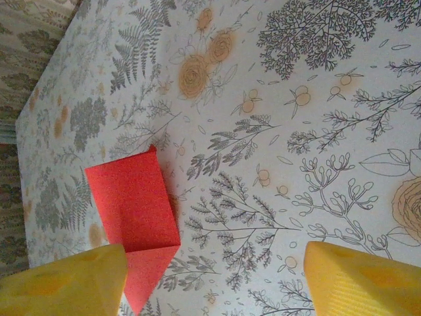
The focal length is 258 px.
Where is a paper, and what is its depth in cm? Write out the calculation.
Position in the image: (134, 210)
Opposite edges: (120, 159), (159, 280)
Size in pixels = sqrt((159 - 120)^2 + (280 - 159)^2) = 127 px
Physical size: about 14.3 cm
Distance from the camera = focal length * physical size / size in pixels = 258 * 14.3 / 127 = 29.1 cm
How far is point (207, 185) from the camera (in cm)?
25.0
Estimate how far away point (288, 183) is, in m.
0.197
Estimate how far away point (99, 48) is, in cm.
39.4
